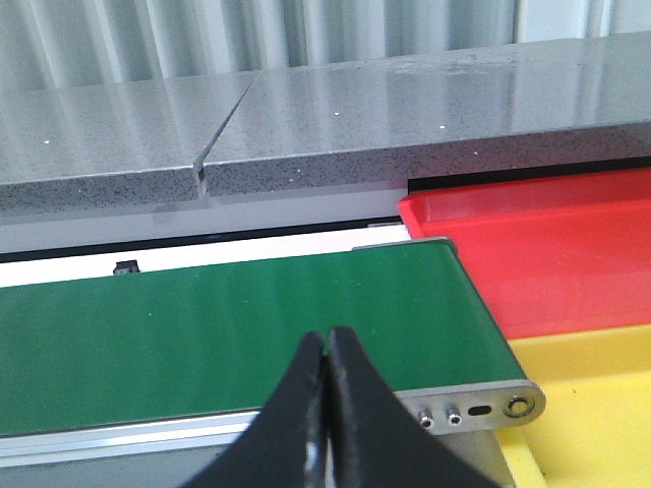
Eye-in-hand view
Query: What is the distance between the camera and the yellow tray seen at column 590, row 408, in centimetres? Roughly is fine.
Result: 32 cm
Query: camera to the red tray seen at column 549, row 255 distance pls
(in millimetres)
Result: 478 mm
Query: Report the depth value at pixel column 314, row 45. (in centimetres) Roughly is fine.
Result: 106 cm
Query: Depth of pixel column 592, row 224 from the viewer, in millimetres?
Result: 523 mm
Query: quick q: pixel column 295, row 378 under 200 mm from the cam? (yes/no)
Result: yes
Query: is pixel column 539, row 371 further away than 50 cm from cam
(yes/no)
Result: no
